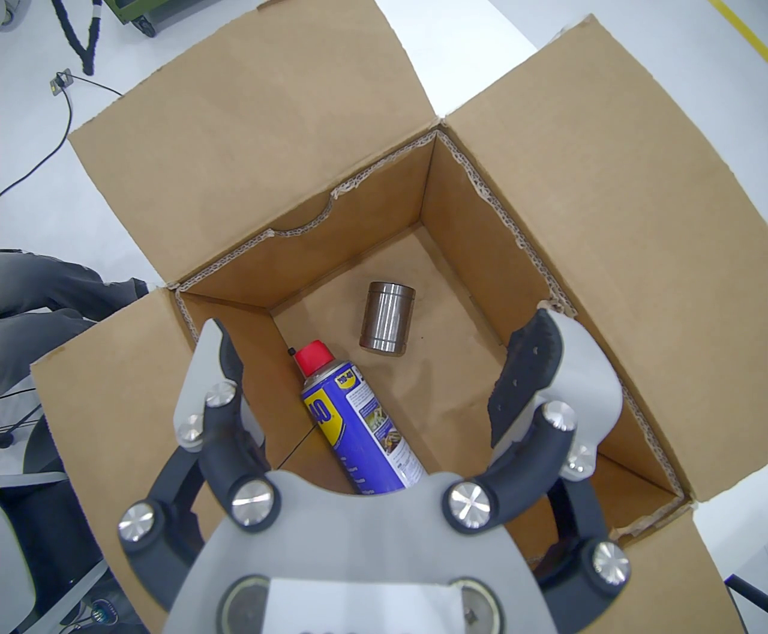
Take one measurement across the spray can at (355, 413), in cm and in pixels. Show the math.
Real size ≈ 5.8 cm
Opposite edges: (325, 434), (377, 400)
Size in the image = sqrt((377 - 325)^2 + (434 - 400)^2) = 62 px
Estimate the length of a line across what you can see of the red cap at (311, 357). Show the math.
Real size ≈ 3.3 cm
Opposite edges: (299, 366), (327, 347)
Size in the image = sqrt((327 - 299)^2 + (366 - 347)^2) = 34 px
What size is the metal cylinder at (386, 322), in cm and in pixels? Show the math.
Real size ≈ 7.0 cm
Opposite edges: (381, 352), (393, 282)
Size in the image = sqrt((393 - 381)^2 + (352 - 282)^2) = 71 px
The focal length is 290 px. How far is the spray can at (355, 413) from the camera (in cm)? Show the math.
Distance = focal length * real size / size in the image = 290 * 5.8 / 62 = 27.1 cm
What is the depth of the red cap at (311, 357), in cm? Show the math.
Distance = focal length * real size / size in the image = 290 * 3.3 / 34 = 28.1 cm
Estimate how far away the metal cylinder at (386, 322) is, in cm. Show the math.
Distance = focal length * real size / size in the image = 290 * 7.0 / 71 = 28.6 cm
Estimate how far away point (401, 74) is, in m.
0.20
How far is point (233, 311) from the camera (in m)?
0.27
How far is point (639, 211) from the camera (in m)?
0.16
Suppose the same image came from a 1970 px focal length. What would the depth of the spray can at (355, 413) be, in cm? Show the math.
Distance = focal length * real size / size in the image = 1970 * 5.8 / 62 = 184.3 cm
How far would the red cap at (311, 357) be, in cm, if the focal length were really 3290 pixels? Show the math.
Distance = focal length * real size / size in the image = 3290 * 3.3 / 34 = 319.3 cm
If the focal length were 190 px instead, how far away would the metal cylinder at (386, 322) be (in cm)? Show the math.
Distance = focal length * real size / size in the image = 190 * 7.0 / 71 = 18.7 cm
